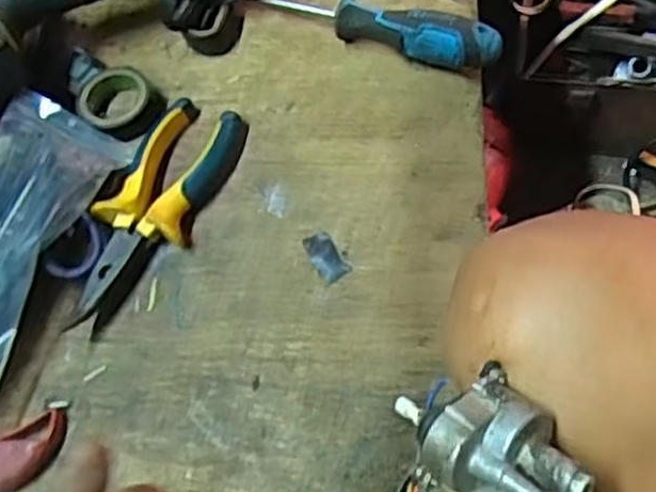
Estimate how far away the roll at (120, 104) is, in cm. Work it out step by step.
Edges: (88, 78), (152, 126)
True span parallel to the image plane ≈ 5.2 cm
Span in pixels = √((152 - 88)² + (126 - 78)²) = 80 px
Focal length ≈ 780 px
Distance from the camera = focal length · true span / span in pixels = 780 · 5.2 / 80 = 50.7 cm
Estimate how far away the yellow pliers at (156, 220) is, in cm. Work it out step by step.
Edges: (238, 113), (64, 331)
True span parallel to the image plane ≈ 16.9 cm
Span in pixels = √((238 - 64)² + (331 - 113)²) = 279 px
Distance from the camera = focal length · true span / span in pixels = 780 · 16.9 / 279 = 47.2 cm
